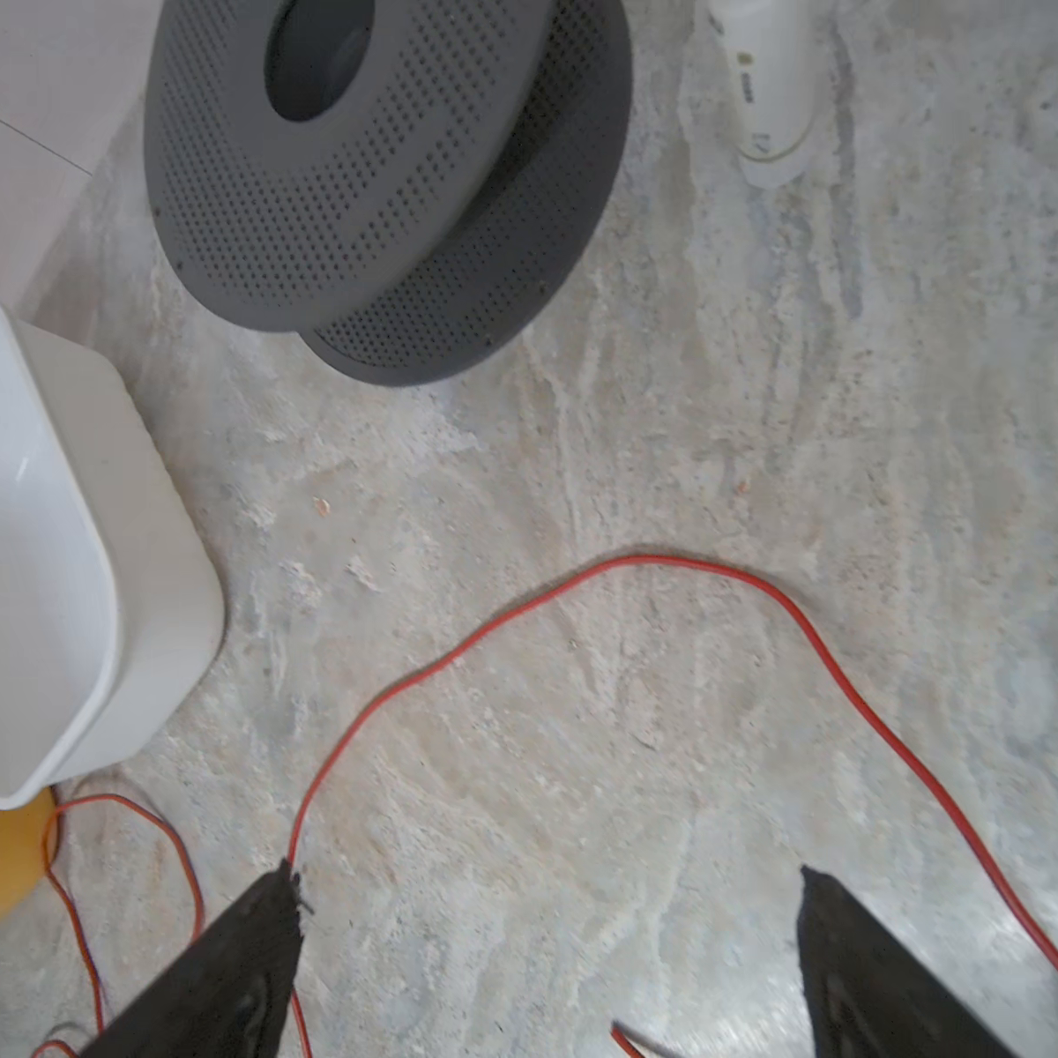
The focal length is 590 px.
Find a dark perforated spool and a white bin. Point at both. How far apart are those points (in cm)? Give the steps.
Dark perforated spool: at (389, 226), depth ~ 19.7 cm
White bin: at (65, 589), depth ~ 39.3 cm
Gap across the image ~ 28.9 cm
Depth gap = 39.3 - 19.7 = 19.6 cm
Straight-line distance = sqrt(gap across the image**2 + depth gap**2) = sqrt(28.9**2 + 19.6**2) = 34.9 cm
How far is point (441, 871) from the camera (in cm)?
26.0
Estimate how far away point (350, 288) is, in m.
0.204
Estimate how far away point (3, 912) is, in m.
0.382
